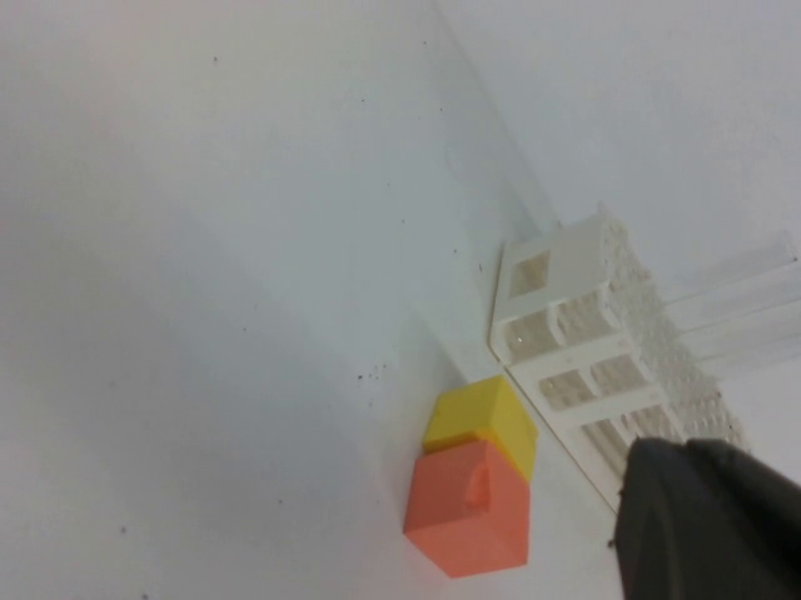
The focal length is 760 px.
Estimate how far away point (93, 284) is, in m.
0.218
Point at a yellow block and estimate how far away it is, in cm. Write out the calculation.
Location: (484, 409)
Edges: (436, 407), (537, 435)
Apparent span = √((537 − 436)² + (435 − 407)²) = 105 px
Real span ≈ 4.7 cm
Distance = focal length × real span ÷ apparent span = 760 × 4.7 ÷ 105 = 34.0 cm
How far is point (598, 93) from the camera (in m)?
0.596
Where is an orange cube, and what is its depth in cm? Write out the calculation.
Location: (468, 506)
Edges: (466, 444), (466, 575)
Apparent span = 575 − 444 = 131 px
Real span ≈ 4.9 cm
Distance = focal length × real span ÷ apparent span = 760 × 4.9 ÷ 131 = 28.4 cm
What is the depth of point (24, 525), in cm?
17.4
